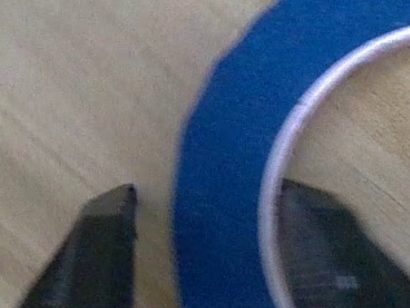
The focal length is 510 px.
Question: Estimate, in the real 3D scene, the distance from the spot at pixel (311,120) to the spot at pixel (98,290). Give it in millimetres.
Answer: roughly 65 mm

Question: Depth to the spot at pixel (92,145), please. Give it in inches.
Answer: roughly 4.5 in

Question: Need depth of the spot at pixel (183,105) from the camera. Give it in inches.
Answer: roughly 4.5 in

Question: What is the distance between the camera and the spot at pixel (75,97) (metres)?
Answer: roughly 0.114 m

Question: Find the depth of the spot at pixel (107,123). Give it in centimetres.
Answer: roughly 11.4 cm

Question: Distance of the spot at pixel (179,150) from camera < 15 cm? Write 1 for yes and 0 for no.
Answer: 1

